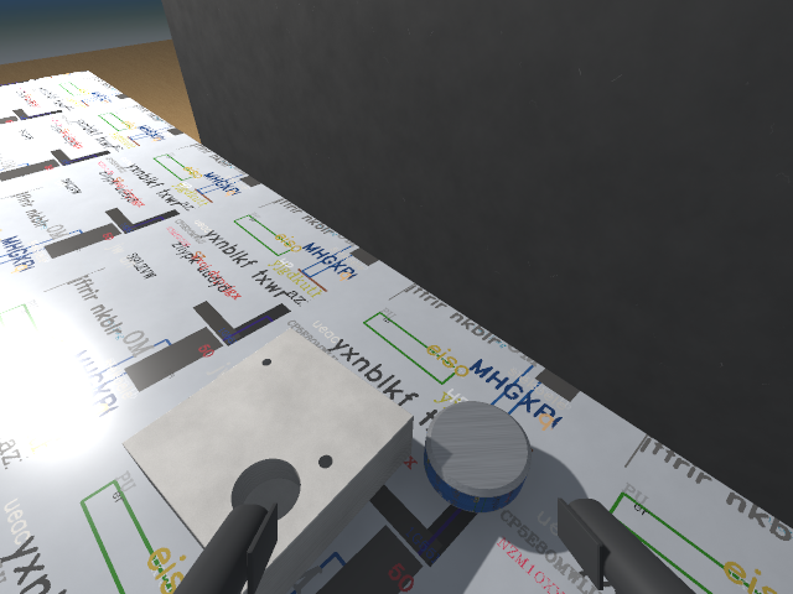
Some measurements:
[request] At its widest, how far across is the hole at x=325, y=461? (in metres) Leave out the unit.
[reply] 0.010
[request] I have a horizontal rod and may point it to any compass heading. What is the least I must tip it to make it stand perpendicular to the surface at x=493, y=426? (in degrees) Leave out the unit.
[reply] 90
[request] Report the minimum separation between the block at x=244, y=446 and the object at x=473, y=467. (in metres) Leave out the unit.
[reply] 0.011
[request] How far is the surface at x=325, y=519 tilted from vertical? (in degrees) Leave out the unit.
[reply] 1
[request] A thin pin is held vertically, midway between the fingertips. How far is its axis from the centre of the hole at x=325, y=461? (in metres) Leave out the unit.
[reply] 0.123
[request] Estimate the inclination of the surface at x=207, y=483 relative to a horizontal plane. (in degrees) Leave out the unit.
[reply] 0
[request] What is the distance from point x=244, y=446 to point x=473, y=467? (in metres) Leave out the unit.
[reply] 0.173
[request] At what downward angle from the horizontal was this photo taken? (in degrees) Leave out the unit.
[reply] 41
